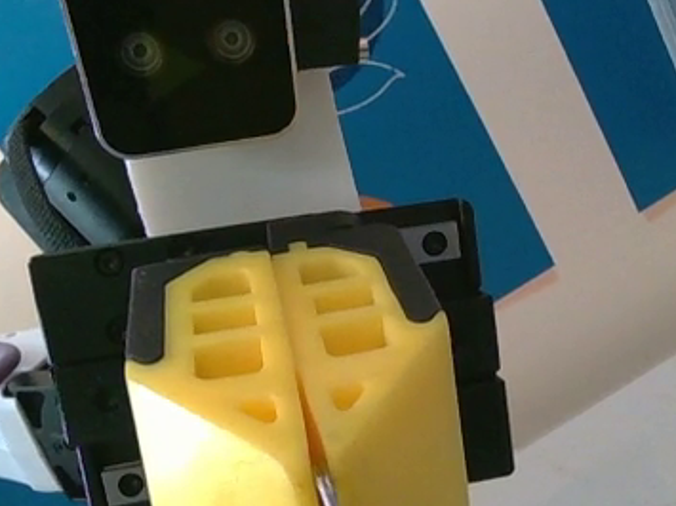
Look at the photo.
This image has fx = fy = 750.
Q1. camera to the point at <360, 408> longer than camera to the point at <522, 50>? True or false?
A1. False

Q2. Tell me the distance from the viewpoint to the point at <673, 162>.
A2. Approximately 80.4 centimeters

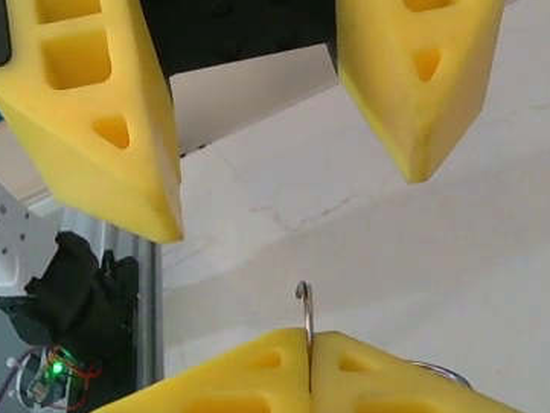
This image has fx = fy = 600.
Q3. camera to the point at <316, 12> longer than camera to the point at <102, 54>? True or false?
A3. True

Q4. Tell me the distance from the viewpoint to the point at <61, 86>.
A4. Approximately 10.3 centimeters

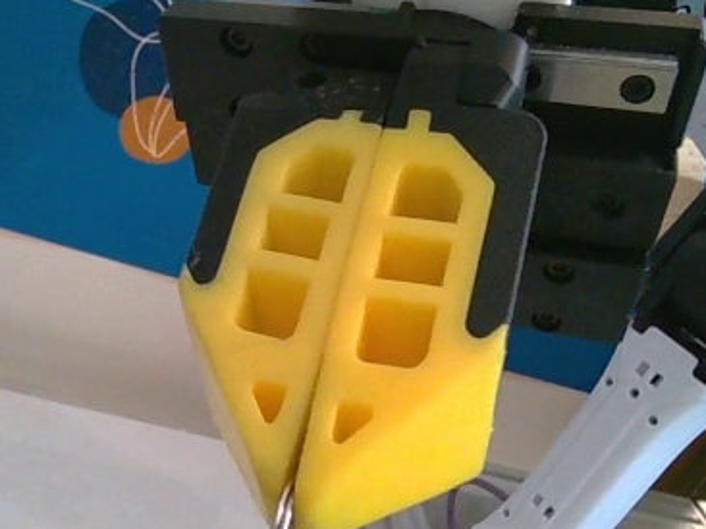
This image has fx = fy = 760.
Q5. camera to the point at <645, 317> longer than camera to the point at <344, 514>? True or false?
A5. True

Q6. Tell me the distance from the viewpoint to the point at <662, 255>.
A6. Approximately 44.8 centimeters

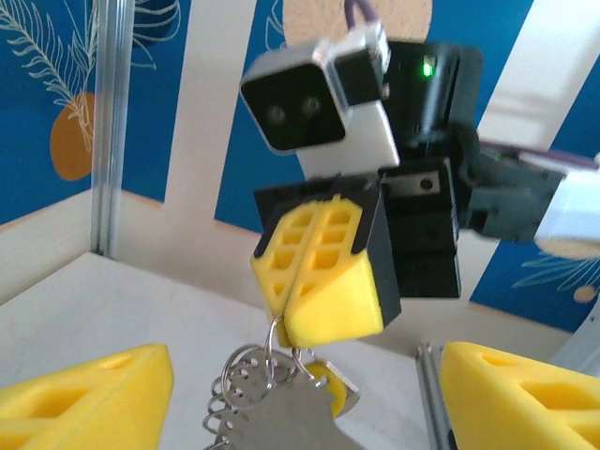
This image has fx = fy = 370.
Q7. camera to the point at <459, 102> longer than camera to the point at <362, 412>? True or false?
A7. False

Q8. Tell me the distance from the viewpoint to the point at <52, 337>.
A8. Approximately 55.0 centimeters

